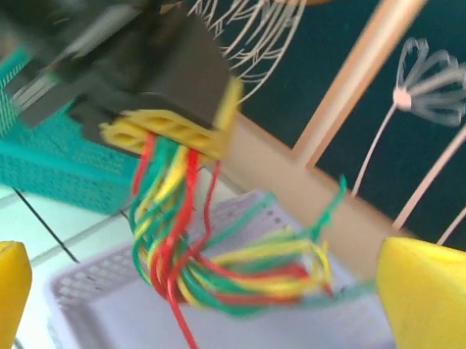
<question>Tell me how to nudge the arm so it's aiming right at the lilac basket at (103, 308). Round it.</question>
<answer>10 centimetres left / 31 centimetres down</answer>
<question>Estimate the camera's range to the teal basket at (47, 159). Round it.</question>
<answer>45 centimetres</answer>
<question>left/right distance from the fingertips to the teal basket at (47, 159)
Round it.</question>
<answer>17 centimetres left</answer>
<question>Determine the axial distance between the fingertips and the lilac basket at (103, 308). Round it.</question>
<answer>22 centimetres</answer>
